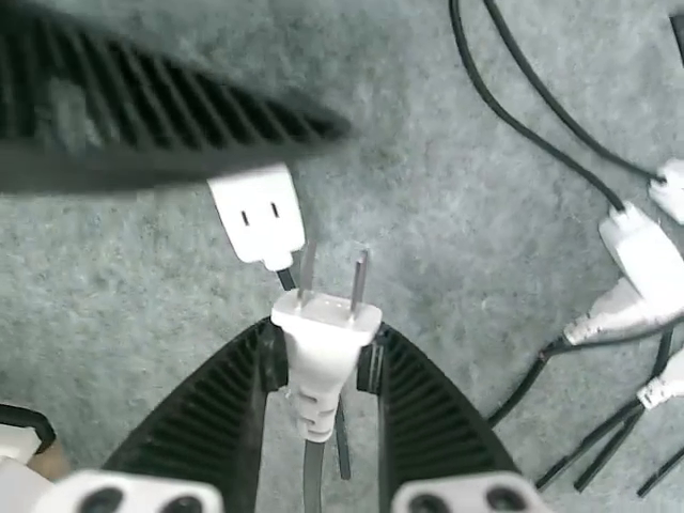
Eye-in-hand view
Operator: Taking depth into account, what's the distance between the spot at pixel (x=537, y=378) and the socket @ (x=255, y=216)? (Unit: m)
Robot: Approximately 0.173 m.
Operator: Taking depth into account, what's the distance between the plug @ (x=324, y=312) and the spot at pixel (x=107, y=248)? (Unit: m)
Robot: Approximately 0.134 m.
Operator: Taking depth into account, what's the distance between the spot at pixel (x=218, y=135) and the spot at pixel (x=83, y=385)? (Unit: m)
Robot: Approximately 0.202 m.
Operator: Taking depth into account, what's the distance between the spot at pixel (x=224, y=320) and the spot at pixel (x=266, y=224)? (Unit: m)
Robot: Approximately 0.060 m.
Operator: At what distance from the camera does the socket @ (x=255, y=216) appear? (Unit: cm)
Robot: It's about 18.7 cm away.
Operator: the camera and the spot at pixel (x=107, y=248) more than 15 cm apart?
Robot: yes
